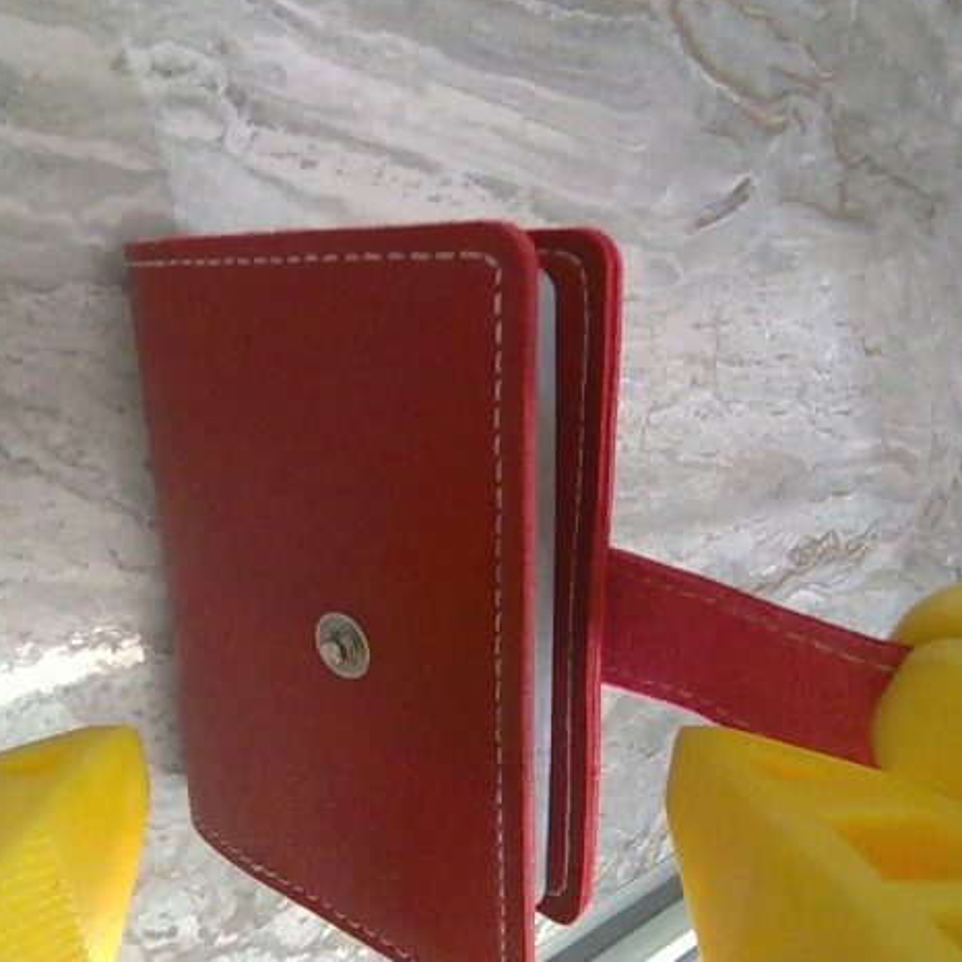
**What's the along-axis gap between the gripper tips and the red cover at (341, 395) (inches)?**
About 1.1 in along the axis.

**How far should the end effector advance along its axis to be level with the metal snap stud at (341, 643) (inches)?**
0.9 in from the fingertips.

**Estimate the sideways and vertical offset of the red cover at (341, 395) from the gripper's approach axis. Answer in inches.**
Move 0.3 in left and 1.4 in up.

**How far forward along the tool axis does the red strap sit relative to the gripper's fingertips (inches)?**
Approximately 0.6 in.

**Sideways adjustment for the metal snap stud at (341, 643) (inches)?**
Should be 0.4 in left.

